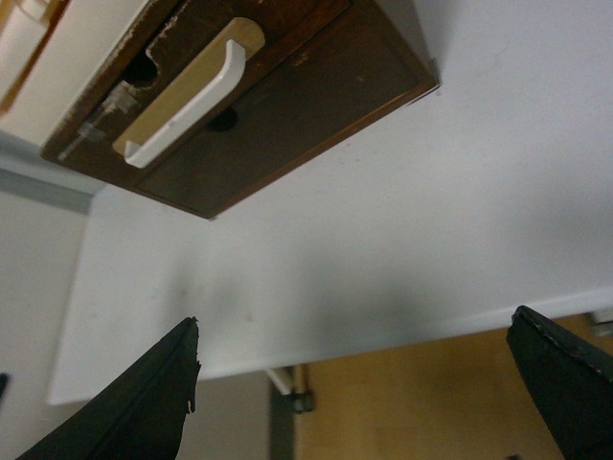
1. Find the depth of the spot at pixel (501, 126). Use a full sentence.
The z-distance from the camera to the spot at pixel (501, 126) is 0.296 m.
2. Find the depth of the spot at pixel (398, 281). Use a full sentence.
The z-distance from the camera to the spot at pixel (398, 281) is 0.319 m.
3. Find the depth of the spot at pixel (310, 290). Use a full sentence.
The z-distance from the camera to the spot at pixel (310, 290) is 0.381 m.
